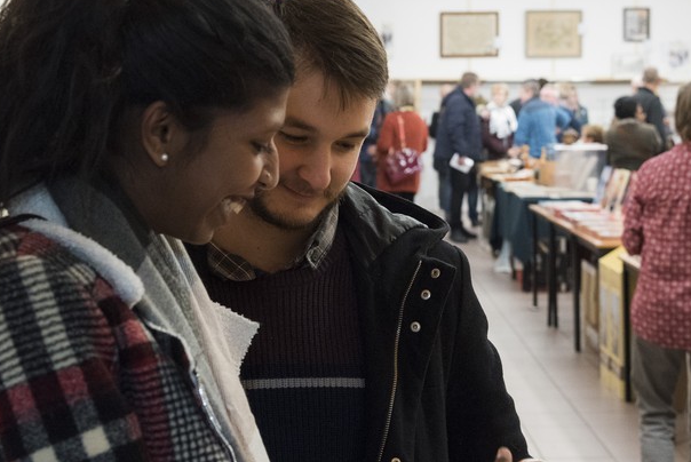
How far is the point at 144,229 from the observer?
3.31 ft

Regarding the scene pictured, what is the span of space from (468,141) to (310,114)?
1235cm

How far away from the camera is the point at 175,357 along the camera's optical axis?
0.93m

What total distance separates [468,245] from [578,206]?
4.53 m

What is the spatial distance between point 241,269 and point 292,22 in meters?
0.33

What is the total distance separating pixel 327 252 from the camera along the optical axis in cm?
160

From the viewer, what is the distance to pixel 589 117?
18.1 meters

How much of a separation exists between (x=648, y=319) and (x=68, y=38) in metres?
3.67

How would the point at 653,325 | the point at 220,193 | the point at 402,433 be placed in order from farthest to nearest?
1. the point at 653,325
2. the point at 402,433
3. the point at 220,193

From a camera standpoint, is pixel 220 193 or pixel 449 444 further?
pixel 449 444

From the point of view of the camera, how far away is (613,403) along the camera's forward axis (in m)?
6.66

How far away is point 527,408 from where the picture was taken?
659 cm

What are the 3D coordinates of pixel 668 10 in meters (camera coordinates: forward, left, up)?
(18.03, -4.83, 3.29)

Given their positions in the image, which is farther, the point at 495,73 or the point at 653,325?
the point at 495,73

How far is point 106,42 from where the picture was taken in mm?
956

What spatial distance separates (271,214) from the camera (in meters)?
1.52

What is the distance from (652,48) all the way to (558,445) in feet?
43.5

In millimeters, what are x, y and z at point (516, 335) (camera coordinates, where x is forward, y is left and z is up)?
(8569, -1228, -752)

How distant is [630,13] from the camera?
1800 cm

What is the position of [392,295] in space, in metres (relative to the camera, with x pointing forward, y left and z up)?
(1.53, -0.06, -0.08)

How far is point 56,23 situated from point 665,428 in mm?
3914

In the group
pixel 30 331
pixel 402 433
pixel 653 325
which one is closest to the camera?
pixel 30 331

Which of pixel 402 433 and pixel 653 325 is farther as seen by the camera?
pixel 653 325
